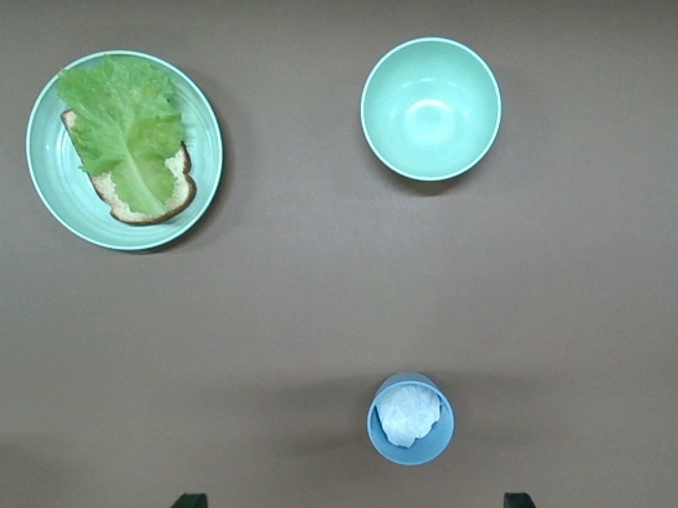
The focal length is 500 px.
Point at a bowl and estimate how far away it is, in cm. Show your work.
Pixel: (429, 108)
Endpoints: (431, 38), (431, 179)
Apparent size = 179 - 38 = 141 px
Actual size ~ 13.2 cm
Distance from the camera = focal length * actual size / apparent size = 500 * 13.2 / 141 = 46.8 cm
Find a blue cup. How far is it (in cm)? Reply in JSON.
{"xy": [427, 448], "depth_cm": 48.3}
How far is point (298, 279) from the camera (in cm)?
54.4
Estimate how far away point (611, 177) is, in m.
0.54
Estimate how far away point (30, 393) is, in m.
0.55
